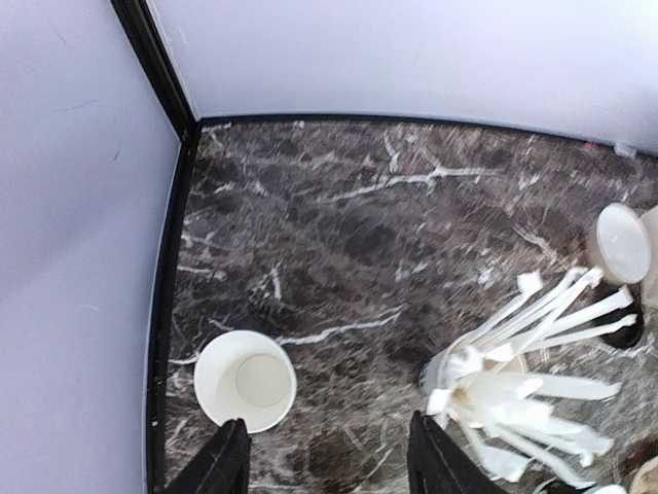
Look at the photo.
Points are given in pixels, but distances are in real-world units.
Measured point to point, pixel 348,127 and pixel 314,102 are 6.6 cm apart.
Measured point to point, pixel 61,215 and pixel 327,311 are 30.7 cm apart.
Measured point to point, pixel 102,104 and pixel 621,281 are 69.0 cm apart.
Pixel 102,104 and pixel 61,215 differ in depth, and the closer of them is pixel 61,215.
The depth of pixel 314,102 is 50.9 cm.
In camera coordinates, pixel 206,398 has a depth of 28.0 cm.
Pixel 348,127 appears at a camera distance of 50.4 cm.
